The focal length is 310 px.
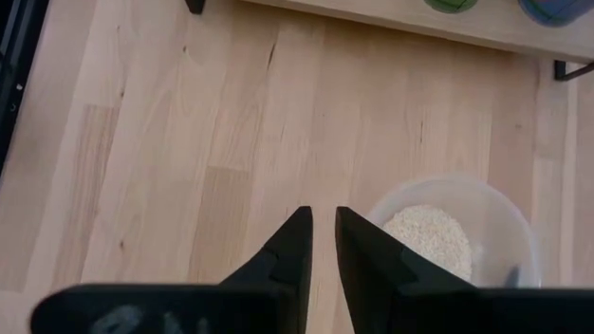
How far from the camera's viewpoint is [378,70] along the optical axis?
12.52 inches

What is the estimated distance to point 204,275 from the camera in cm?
28.4

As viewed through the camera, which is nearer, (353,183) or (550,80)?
(353,183)

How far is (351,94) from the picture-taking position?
313 millimetres

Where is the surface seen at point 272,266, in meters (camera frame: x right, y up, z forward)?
(-0.005, -0.020, 0.061)

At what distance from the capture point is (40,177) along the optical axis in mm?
283

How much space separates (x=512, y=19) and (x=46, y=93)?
452 mm

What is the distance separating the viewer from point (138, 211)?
28.6cm

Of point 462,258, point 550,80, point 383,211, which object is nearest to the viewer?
point 383,211

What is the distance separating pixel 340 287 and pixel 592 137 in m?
0.32

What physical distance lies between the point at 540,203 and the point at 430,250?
13.6 centimetres

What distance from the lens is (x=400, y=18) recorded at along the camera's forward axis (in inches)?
10.97

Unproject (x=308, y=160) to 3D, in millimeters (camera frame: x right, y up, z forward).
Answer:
(12, 6, 303)

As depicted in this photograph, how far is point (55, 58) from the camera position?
0.30 metres

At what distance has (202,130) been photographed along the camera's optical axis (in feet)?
0.98

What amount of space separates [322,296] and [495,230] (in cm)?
17.1

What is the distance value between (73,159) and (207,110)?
0.439 ft

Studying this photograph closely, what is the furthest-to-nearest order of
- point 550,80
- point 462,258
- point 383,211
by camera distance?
point 550,80 > point 462,258 > point 383,211

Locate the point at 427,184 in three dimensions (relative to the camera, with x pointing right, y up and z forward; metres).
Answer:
(0.115, -0.015, 0.270)

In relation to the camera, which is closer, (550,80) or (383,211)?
(383,211)

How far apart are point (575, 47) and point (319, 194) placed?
0.921 feet

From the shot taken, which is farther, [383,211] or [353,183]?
[353,183]

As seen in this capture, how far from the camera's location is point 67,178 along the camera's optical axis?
11.22 inches
